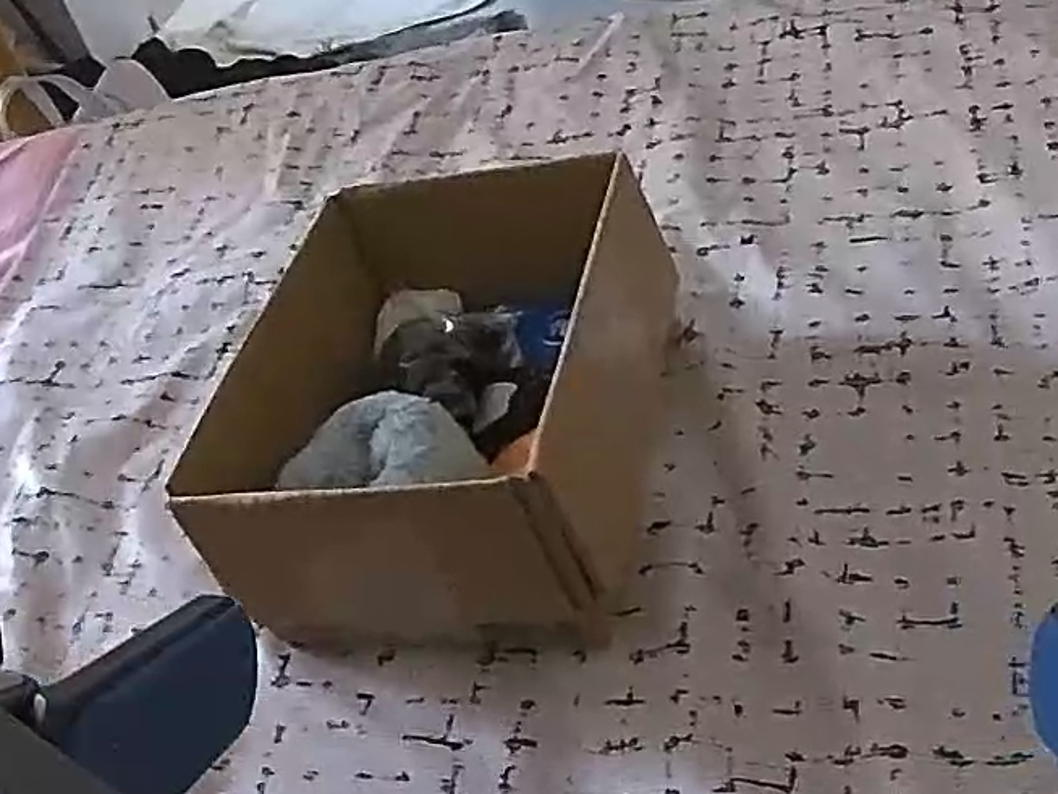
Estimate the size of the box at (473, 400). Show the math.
Real size ~ 18.8 cm
Edge pixels: (205, 410), (661, 394)
Size in pixels = sqrt((661 - 205)**2 + (410 - 394)**2) = 456 px
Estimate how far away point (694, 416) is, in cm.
53.6
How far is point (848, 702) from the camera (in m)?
0.41
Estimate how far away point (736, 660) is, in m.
0.43
